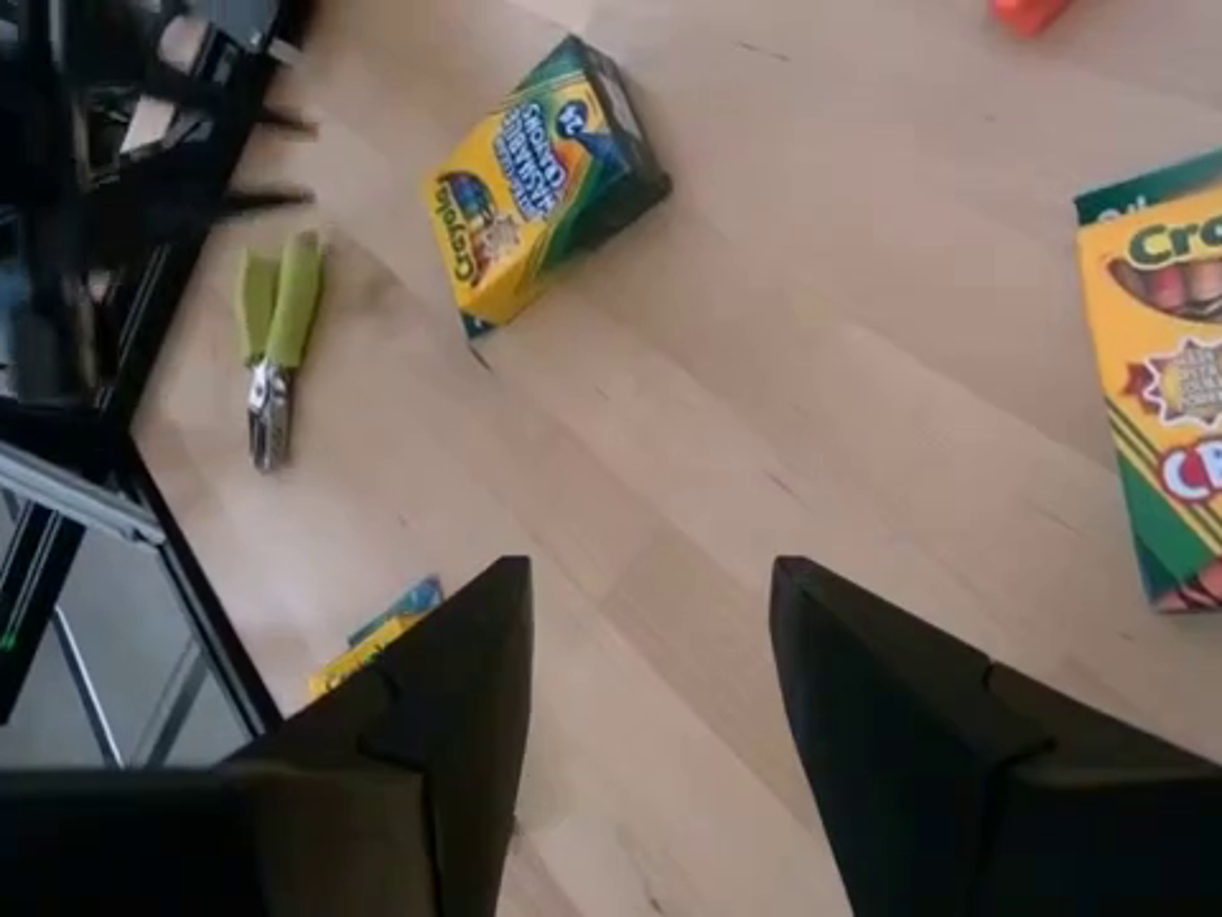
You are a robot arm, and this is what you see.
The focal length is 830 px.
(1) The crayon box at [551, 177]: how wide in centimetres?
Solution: roughly 10.1 cm
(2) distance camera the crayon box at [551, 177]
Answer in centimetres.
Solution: roughly 33.0 cm
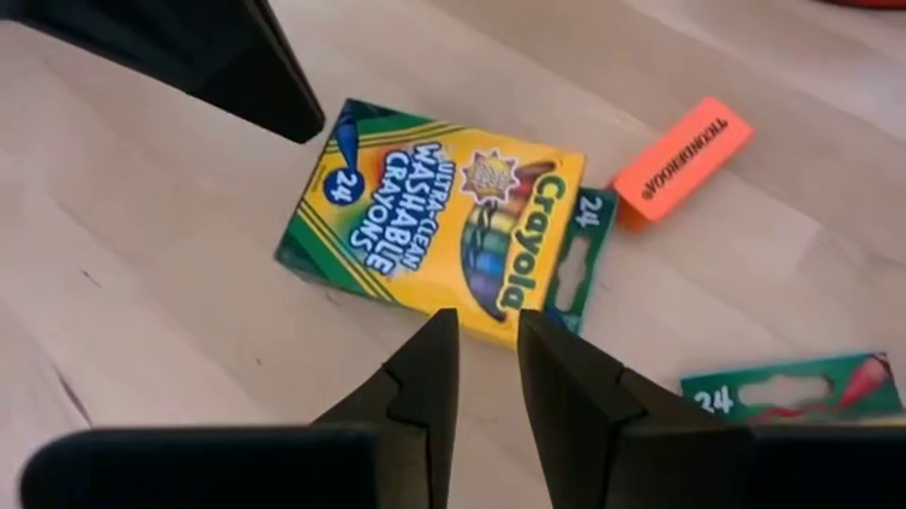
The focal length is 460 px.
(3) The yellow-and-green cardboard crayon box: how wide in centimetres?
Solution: roughly 9.7 cm
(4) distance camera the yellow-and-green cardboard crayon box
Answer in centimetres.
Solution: roughly 16.4 cm
